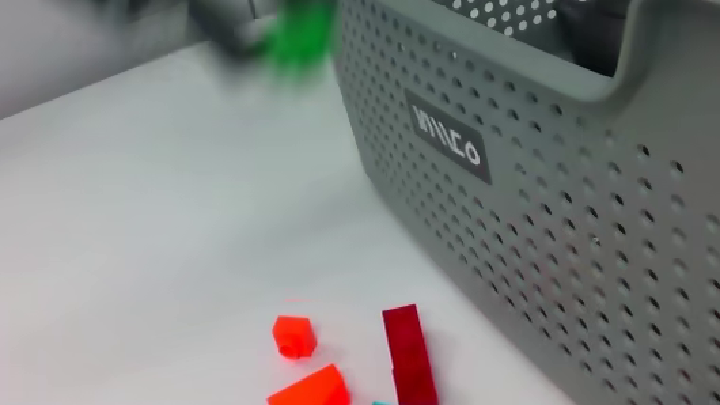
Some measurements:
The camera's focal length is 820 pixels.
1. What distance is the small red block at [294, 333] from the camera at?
36.4 cm, roughly.
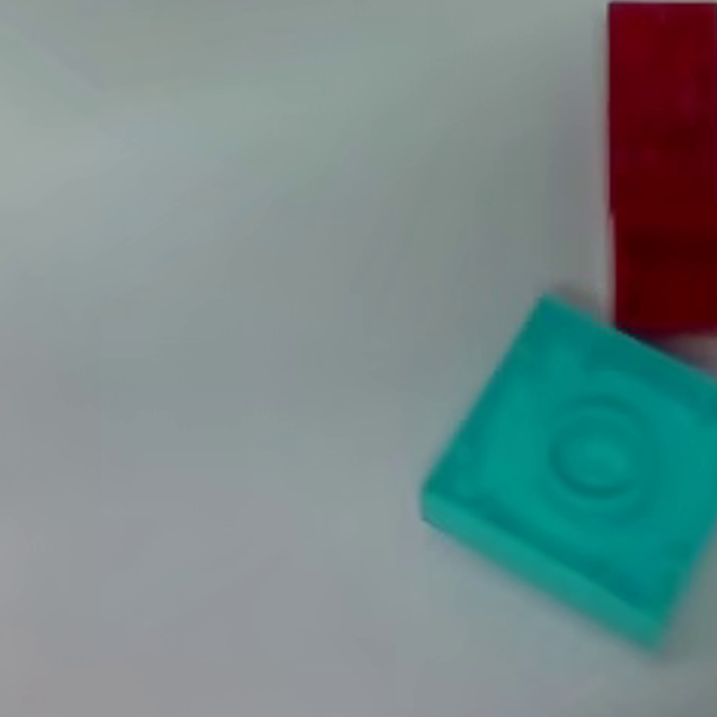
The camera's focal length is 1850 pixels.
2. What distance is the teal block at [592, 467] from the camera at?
22.4 cm, roughly.
